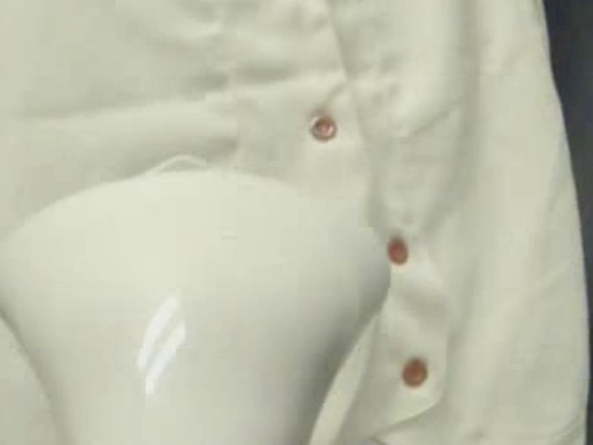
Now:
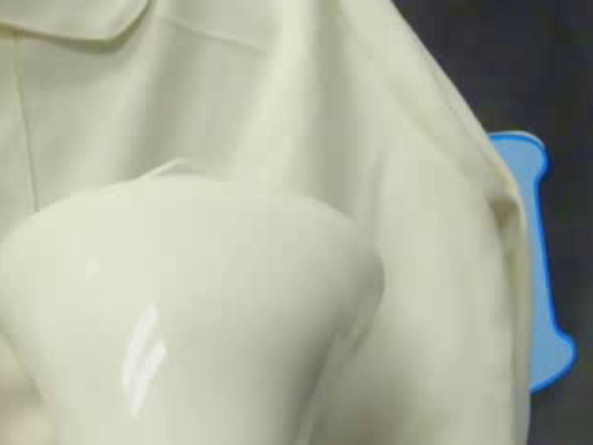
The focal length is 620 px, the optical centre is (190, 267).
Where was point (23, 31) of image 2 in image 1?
out of view
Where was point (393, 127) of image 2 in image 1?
out of view
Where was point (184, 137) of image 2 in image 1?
out of view
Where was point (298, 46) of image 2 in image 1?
out of view
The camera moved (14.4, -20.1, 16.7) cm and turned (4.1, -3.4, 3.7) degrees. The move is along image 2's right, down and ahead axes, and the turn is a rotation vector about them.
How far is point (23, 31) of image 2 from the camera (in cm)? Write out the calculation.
In image 1: out of view, so can't triangulate
Depth ≈ 18.1 cm
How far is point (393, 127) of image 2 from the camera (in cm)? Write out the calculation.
In image 1: out of view, so can't triangulate
Depth ≈ 19.9 cm
